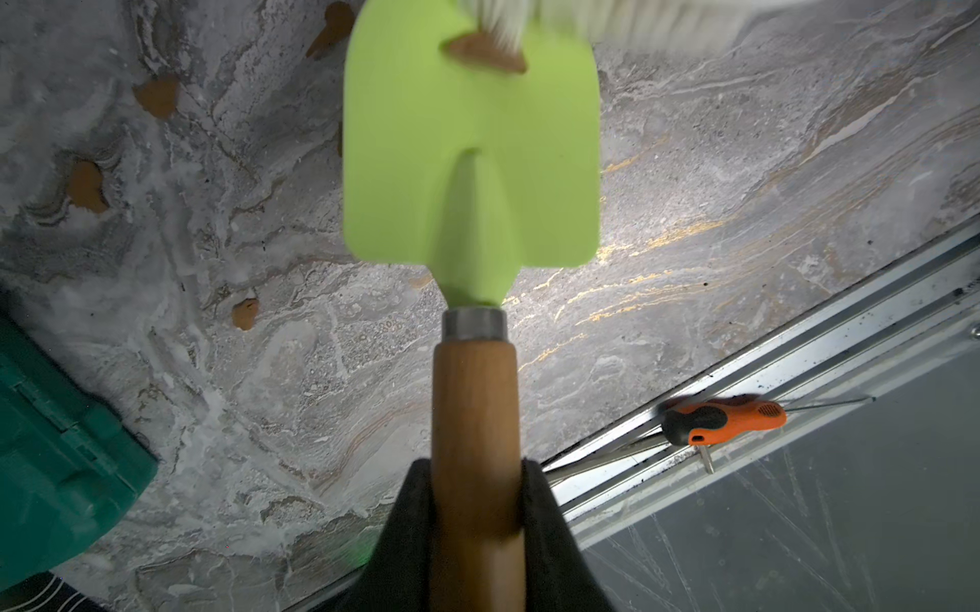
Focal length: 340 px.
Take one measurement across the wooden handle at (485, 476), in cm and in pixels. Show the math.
Actual span ≈ 2.0 cm
Edge pixels: (432, 476), (521, 476)
Span in pixels = 521 − 432 = 89 px
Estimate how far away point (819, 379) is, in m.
0.26
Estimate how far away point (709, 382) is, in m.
0.26
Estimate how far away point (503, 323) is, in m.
0.09
